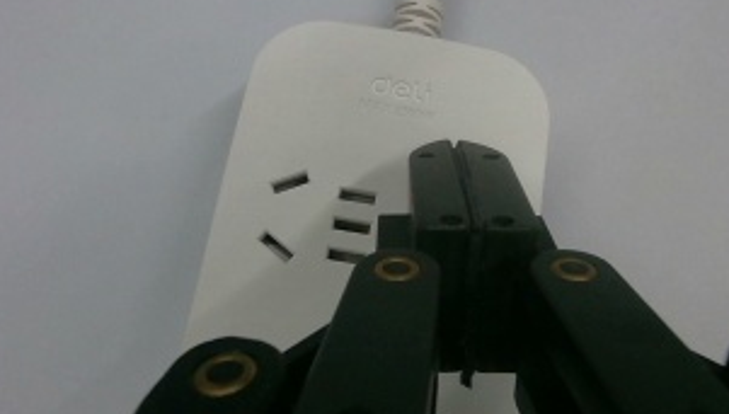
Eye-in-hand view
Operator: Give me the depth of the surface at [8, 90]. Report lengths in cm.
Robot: 15.3 cm.
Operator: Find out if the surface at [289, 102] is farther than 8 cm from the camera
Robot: Yep.
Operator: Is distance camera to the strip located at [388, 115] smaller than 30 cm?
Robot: Yep.
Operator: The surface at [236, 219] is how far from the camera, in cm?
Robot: 11.0 cm.
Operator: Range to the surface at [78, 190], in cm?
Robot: 14.5 cm.
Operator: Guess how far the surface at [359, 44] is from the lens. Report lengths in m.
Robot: 0.120 m.
